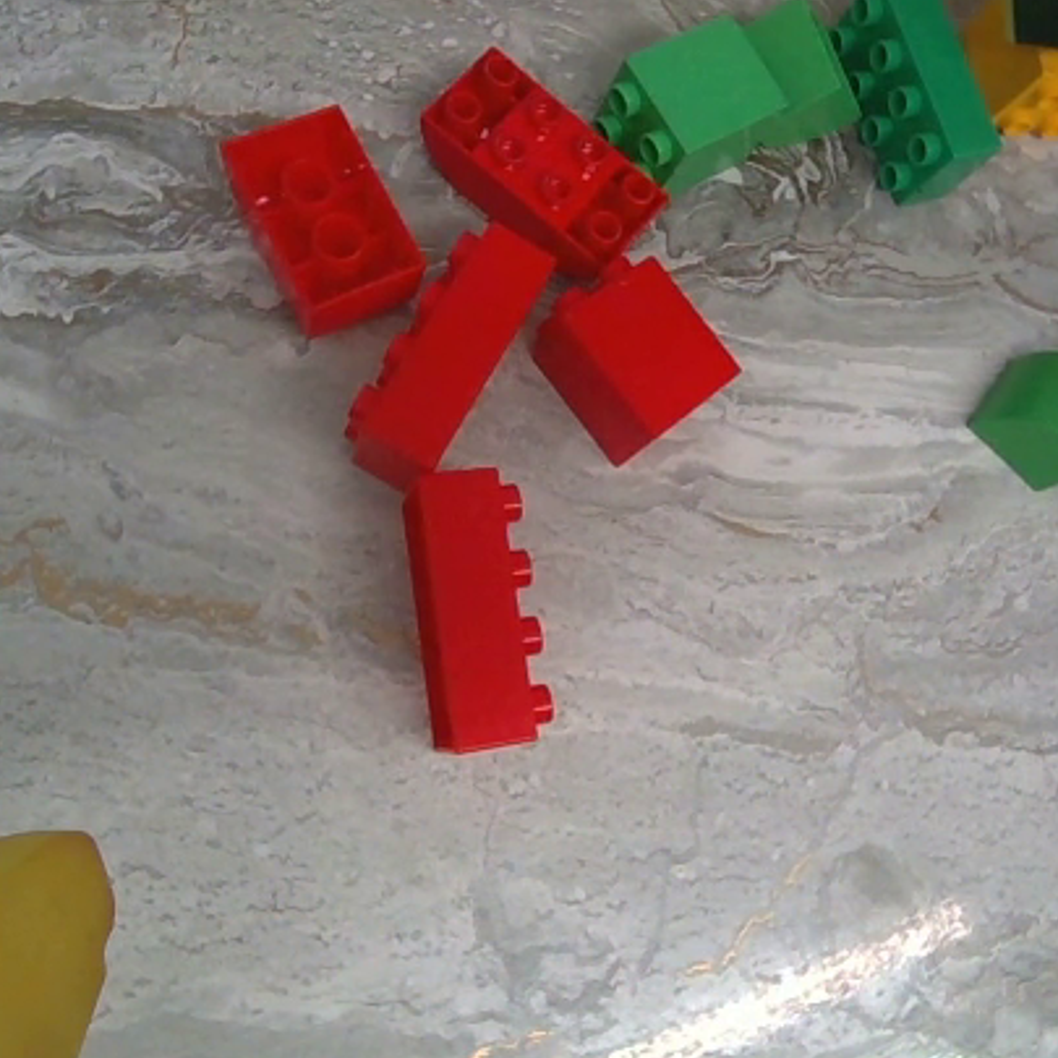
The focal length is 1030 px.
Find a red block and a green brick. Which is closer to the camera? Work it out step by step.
Red block: pixel (335, 241), depth ≈ 25.0 cm
Green brick: pixel (928, 124), depth ≈ 30.6 cm
Depths: 25.0 < 30.6
Closer: red block
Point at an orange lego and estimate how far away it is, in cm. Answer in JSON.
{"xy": [1038, 90], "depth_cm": 32.7}
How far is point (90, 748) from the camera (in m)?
0.230
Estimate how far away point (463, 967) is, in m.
0.243
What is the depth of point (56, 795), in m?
0.226
